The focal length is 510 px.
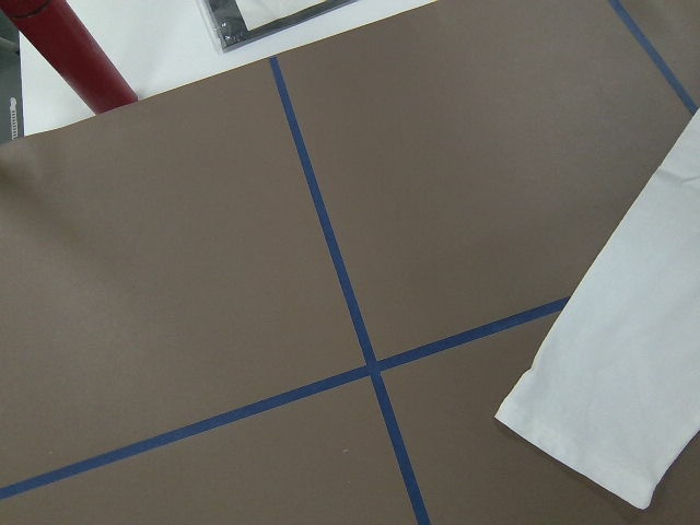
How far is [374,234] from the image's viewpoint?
518 millimetres

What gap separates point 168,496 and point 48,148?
0.432 metres

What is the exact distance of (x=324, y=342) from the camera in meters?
0.483

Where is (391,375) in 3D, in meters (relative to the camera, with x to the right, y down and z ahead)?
(0.037, 0.101, 0.464)

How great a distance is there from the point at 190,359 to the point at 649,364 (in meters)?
0.417

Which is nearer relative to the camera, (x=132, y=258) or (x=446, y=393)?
(x=446, y=393)

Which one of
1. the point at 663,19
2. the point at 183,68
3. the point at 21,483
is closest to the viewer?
the point at 21,483

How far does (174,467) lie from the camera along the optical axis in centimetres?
45.7

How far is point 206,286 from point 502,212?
0.309m

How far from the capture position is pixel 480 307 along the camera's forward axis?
0.478 meters

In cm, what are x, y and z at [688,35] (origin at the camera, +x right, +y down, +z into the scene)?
(37.6, -25.6, 56.2)

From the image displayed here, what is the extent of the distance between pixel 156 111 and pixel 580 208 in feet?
1.608

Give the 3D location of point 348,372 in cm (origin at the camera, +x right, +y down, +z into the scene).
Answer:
(-0.2, 9.9, 47.0)

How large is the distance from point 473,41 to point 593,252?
287 mm

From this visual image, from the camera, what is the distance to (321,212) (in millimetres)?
535

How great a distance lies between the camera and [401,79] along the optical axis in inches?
23.10

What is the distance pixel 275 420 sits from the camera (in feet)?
1.515

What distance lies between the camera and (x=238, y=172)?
0.566 m

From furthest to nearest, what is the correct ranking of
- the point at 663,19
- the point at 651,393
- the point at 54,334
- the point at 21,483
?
the point at 663,19 → the point at 54,334 → the point at 21,483 → the point at 651,393

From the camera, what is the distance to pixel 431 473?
43.0cm

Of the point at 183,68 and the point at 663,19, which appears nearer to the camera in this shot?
the point at 663,19

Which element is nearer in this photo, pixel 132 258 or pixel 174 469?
pixel 174 469

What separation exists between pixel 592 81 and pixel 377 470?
463 mm
